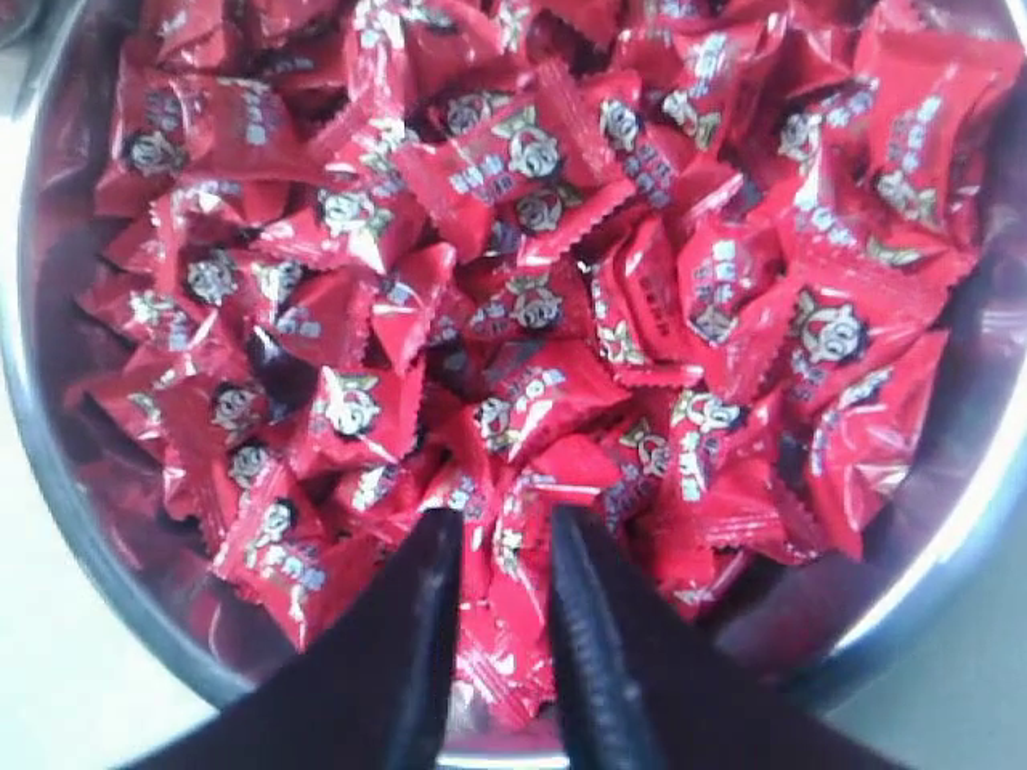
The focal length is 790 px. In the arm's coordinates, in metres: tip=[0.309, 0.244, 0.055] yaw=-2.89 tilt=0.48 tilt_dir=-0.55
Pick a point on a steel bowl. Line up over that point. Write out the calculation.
Steel bowl: pixel (814, 626)
Going straight down, the gripper lands at: (584, 498)
Gap right in the picture ≈ 0.045 m
Gap up in the picture ≈ -0.017 m
Picture right, in the arm's axes = (cos(yaw), sin(yaw)) = (cos(-2.89), sin(-2.89)) = (-0.969, -0.249)
Picture up, in the arm's axes = (-sin(yaw), cos(yaw)) = (0.249, -0.969)
Move = gap right × picture right + gap up × picture up = 0.045 × (-0.969, -0.249) + (-0.017) × (0.249, -0.969) = (-0.048, 0.005) m
Target = tip + move = (0.309, 0.244) + (-0.048, 0.005) = (0.261, 0.249) m
Length of the move = √((-0.048)² + 0.005²) = 0.048 m
Already lined up (within 0.02 m)? 0.048 ≥ 0.02, so no
